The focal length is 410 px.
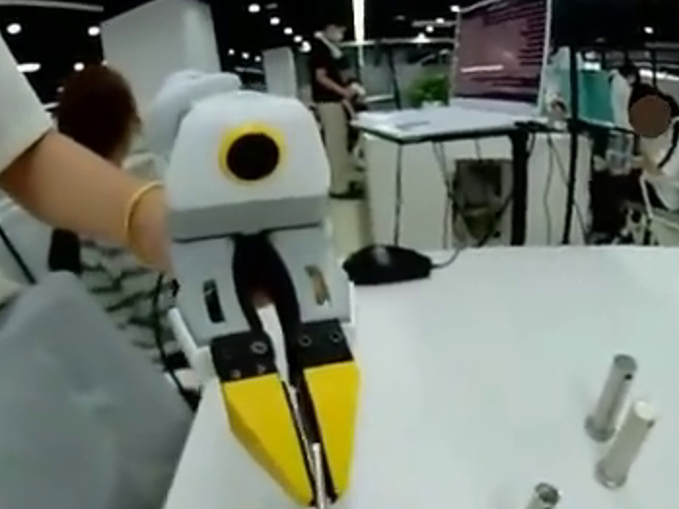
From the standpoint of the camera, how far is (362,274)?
0.492m

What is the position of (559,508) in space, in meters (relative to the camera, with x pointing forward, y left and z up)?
(0.195, -0.143, -0.148)

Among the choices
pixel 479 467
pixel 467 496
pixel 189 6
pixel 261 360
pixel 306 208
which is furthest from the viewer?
pixel 189 6

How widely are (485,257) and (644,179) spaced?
1.962 metres

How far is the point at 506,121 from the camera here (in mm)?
583

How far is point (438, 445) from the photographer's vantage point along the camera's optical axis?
0.852 ft

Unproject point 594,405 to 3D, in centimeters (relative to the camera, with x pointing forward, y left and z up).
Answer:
(27.3, -21.0, -10.9)

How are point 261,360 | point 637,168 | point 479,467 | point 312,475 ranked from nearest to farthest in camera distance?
point 312,475
point 261,360
point 479,467
point 637,168

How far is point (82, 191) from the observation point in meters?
0.275

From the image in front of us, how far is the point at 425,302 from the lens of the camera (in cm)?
44.6

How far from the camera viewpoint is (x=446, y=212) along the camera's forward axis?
80.67 inches

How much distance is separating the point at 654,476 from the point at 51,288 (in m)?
0.463

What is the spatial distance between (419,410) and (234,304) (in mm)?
195

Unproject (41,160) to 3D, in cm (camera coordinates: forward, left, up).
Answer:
(28.2, 24.8, 9.6)

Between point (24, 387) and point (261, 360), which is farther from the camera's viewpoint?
point (24, 387)

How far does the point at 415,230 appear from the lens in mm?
2137

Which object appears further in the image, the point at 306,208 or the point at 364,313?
the point at 364,313

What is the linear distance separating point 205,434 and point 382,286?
275mm

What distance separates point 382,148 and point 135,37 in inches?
136.09

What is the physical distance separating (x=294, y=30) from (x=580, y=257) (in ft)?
18.308

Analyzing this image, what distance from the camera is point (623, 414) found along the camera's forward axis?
25.7 centimetres

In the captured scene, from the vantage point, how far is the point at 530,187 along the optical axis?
1925mm

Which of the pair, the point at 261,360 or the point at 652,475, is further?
the point at 652,475
